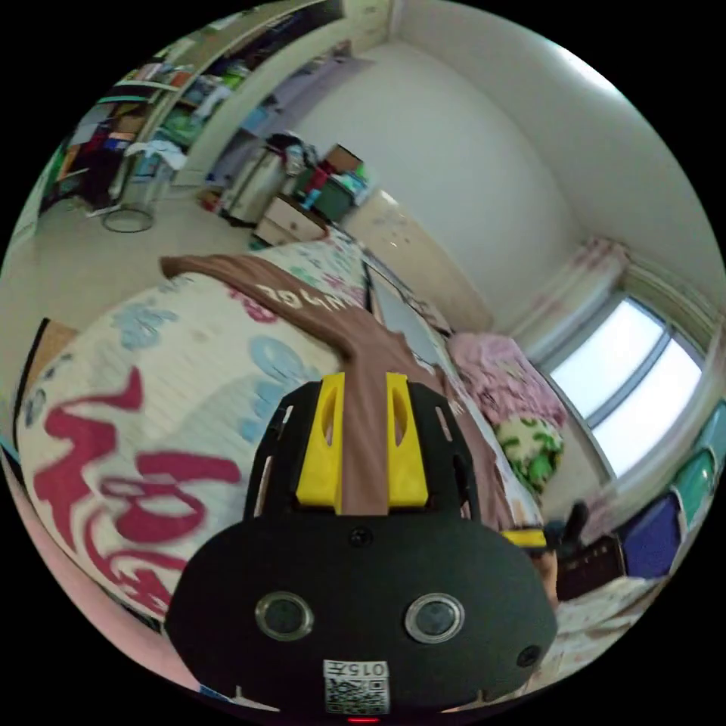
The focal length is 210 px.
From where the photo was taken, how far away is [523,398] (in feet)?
4.441

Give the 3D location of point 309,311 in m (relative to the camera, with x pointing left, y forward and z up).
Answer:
(0.135, 0.488, 0.141)

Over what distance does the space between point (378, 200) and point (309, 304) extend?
250.5cm

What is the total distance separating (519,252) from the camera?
2337mm

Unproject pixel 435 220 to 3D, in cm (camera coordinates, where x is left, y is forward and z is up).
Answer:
(-90.7, 225.1, 194.3)

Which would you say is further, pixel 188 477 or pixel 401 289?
pixel 401 289

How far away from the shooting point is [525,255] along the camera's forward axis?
92.06 inches

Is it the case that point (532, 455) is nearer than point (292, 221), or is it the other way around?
point (532, 455)

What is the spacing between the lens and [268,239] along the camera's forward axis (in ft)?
5.873

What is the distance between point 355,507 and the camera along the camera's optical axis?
24.8 cm

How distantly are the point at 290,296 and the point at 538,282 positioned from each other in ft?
12.415

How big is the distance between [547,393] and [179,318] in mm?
2189

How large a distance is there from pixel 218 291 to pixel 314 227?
1.867 metres

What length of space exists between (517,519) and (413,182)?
331.3 cm

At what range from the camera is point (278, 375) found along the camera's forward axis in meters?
0.344

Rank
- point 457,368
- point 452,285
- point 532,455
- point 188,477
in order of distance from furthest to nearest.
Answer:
point 452,285
point 457,368
point 532,455
point 188,477

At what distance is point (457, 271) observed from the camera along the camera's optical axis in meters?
2.595

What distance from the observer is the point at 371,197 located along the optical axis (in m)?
2.077

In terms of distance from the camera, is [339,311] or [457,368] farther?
[457,368]

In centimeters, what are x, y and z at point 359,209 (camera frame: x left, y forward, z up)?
(7.7, 213.9, 196.3)

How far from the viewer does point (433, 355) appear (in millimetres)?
1299

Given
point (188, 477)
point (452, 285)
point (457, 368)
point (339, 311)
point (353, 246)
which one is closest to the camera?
point (188, 477)

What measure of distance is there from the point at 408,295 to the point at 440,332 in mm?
565
